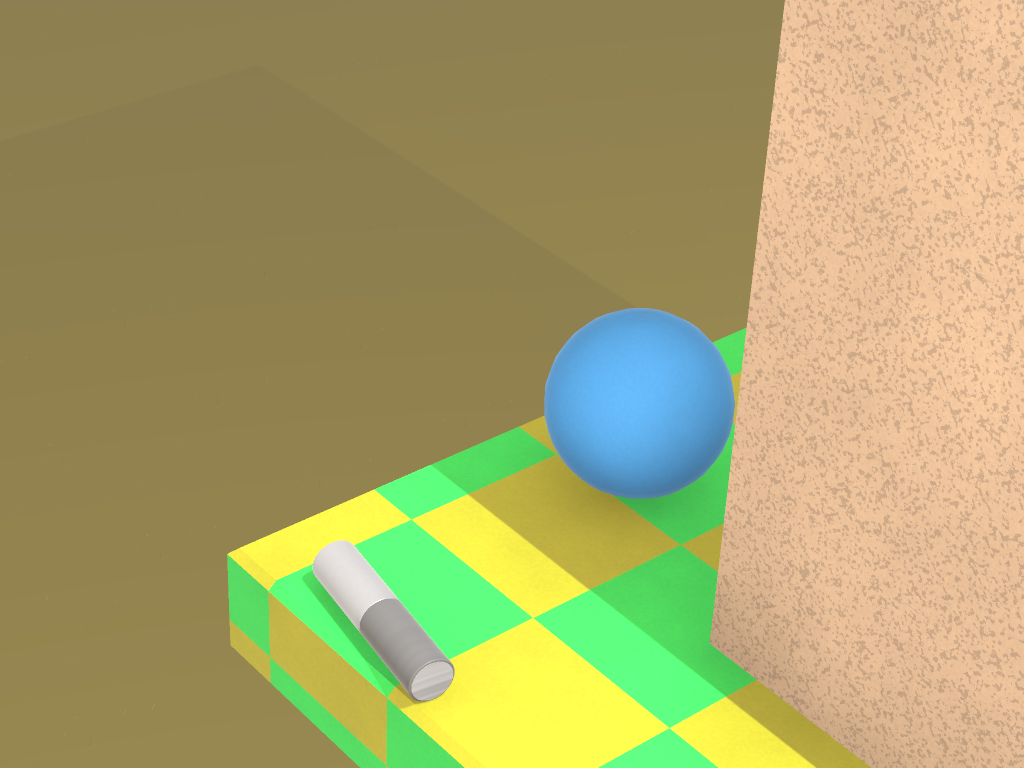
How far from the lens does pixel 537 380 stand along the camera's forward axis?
87.08 inches

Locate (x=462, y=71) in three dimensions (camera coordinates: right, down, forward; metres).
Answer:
(-0.061, -0.384, 2.777)

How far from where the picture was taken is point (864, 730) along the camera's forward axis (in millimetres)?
441

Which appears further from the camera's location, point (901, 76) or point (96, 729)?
point (96, 729)

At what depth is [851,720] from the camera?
44.3 cm

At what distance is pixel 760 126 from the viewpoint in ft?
8.813

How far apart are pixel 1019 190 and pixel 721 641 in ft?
0.460

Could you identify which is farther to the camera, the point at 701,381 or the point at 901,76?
the point at 701,381

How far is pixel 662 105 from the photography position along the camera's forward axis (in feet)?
8.929

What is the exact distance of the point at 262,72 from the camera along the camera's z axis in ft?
9.027

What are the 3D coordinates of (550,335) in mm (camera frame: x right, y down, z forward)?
(39, -49, 2281)

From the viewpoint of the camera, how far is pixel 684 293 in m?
2.360

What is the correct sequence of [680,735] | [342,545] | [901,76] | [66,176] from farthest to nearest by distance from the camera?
1. [66,176]
2. [342,545]
3. [680,735]
4. [901,76]

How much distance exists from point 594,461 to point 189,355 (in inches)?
69.38

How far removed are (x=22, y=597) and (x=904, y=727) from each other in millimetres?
1556

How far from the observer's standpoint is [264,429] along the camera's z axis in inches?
83.59

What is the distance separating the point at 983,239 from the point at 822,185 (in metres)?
0.037
